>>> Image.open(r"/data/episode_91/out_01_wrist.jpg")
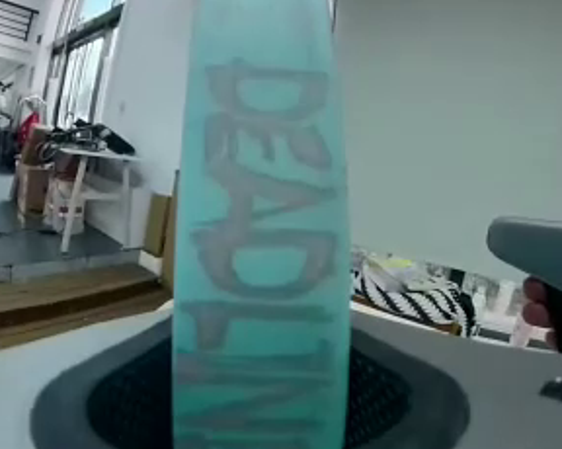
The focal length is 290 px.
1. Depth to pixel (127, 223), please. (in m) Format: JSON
{"result_m": 2.13}
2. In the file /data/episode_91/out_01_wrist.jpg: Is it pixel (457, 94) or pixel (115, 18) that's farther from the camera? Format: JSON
{"result": "pixel (115, 18)"}
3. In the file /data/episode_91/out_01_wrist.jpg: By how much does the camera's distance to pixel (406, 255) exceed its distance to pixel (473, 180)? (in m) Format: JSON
{"result_m": 0.21}
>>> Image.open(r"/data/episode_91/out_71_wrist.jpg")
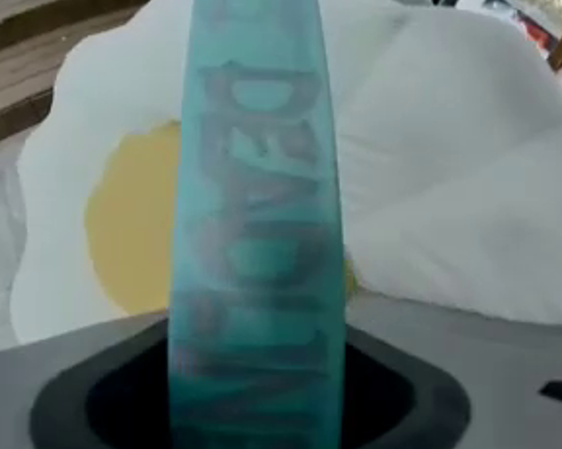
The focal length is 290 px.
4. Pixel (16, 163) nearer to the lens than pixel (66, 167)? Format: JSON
{"result": false}
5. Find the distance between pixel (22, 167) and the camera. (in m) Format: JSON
{"result_m": 0.37}
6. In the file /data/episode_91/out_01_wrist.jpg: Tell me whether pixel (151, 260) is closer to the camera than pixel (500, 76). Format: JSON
{"result": false}
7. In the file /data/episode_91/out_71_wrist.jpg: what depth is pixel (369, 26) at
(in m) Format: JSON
{"result_m": 0.33}
